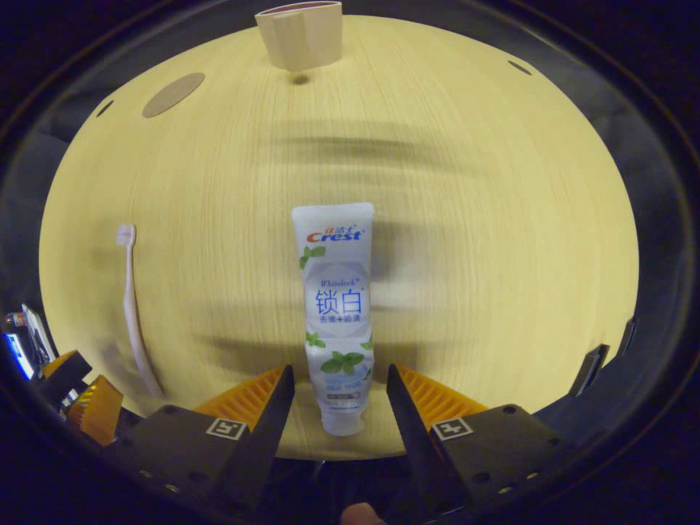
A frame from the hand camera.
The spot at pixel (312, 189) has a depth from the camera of 14.4 centimetres.
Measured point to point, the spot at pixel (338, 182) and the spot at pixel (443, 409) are 15.2 centimetres apart.
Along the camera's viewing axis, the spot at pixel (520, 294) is 14.8 centimetres out.
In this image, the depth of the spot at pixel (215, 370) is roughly 13.8 centimetres.
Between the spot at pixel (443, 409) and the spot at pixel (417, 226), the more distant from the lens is the spot at pixel (417, 226).
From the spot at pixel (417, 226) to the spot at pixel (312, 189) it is 7.0 centimetres.
